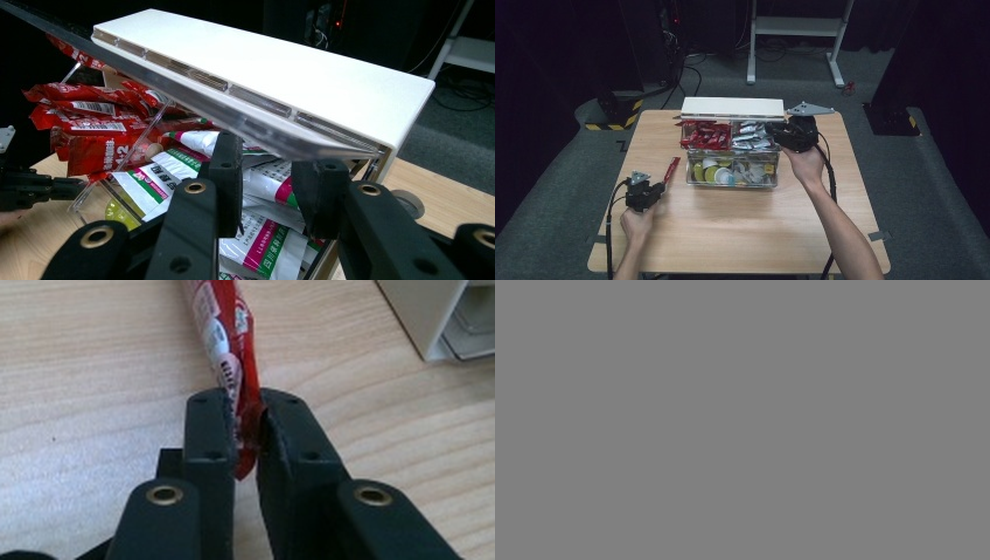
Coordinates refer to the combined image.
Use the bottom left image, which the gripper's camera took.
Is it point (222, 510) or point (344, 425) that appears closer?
point (222, 510)

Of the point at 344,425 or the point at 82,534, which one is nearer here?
the point at 82,534

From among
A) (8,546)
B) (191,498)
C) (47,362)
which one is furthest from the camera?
(47,362)

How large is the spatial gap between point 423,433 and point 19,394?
0.426ft

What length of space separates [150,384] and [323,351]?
0.063 m

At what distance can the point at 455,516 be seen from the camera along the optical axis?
140mm

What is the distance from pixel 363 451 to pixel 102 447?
0.081m

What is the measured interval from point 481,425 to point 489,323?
0.035 meters

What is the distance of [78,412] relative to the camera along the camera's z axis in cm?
13.0

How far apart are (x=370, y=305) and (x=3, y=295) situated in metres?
0.136

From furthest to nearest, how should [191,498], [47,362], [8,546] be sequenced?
[47,362]
[8,546]
[191,498]

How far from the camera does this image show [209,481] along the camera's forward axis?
2.91 inches

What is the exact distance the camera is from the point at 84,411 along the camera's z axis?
130 millimetres

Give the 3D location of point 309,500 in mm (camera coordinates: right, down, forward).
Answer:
(10, 13, 75)

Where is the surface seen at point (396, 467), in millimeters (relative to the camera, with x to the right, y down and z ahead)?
(46, 15, 144)

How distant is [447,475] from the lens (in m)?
0.146

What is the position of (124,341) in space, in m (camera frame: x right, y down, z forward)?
(-0.042, -0.026, 0.145)

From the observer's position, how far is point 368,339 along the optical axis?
16.7 centimetres

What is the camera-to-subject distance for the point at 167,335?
0.149m

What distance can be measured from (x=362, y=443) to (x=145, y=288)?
93 millimetres

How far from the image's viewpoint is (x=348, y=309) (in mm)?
172

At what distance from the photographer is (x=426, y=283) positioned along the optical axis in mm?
155

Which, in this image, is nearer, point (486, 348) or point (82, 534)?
point (82, 534)
